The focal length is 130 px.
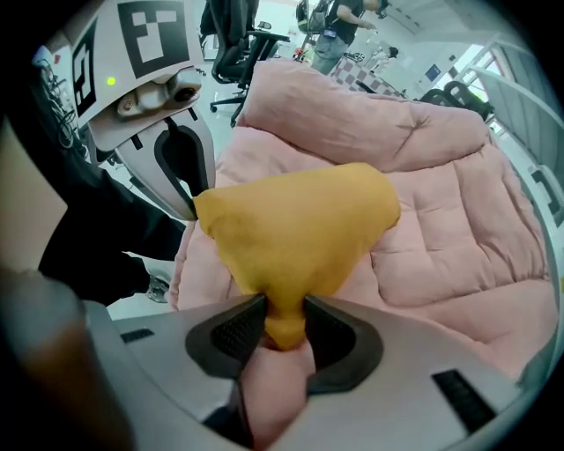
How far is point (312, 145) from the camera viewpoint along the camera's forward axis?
27.6 centimetres

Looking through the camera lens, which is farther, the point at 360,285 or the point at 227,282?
the point at 360,285

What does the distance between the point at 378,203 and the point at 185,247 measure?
299 millimetres

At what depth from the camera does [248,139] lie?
25.0 cm

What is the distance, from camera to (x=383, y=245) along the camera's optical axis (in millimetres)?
280

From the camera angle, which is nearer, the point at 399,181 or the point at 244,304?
the point at 244,304

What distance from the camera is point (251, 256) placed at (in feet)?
0.411

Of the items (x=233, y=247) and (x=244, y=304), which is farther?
(x=233, y=247)

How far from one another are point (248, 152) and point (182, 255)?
0.747 ft

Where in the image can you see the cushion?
(300, 229)

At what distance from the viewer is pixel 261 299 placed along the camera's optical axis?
10.2cm

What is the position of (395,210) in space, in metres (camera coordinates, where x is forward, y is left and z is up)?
(0.200, -0.204, 0.036)

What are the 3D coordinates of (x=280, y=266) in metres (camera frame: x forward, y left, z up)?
(0.117, 0.002, -0.033)

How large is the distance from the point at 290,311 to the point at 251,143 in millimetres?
303

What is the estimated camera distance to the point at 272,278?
116mm

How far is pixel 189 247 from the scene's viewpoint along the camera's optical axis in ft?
0.587

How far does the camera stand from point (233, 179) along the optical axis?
0.246 m

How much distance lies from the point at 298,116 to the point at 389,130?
0.222 meters

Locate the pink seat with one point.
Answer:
[457, 220]
